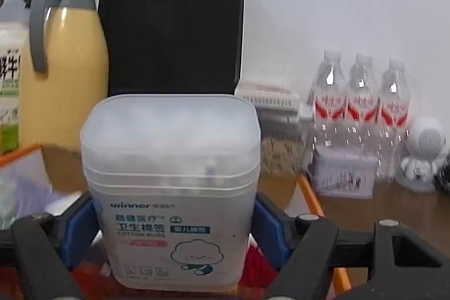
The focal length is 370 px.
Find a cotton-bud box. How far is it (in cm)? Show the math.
Position in the image: (172, 186)
Endpoints: (90, 193), (255, 193)
Span in the image = 255 − 90 = 165 px
Physical span ≈ 5.3 cm
Distance = focal length × physical span ÷ span in the image = 370 × 5.3 ÷ 165 = 11.9 cm
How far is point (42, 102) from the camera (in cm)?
48.7
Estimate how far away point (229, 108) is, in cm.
11.9
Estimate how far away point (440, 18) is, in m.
0.56
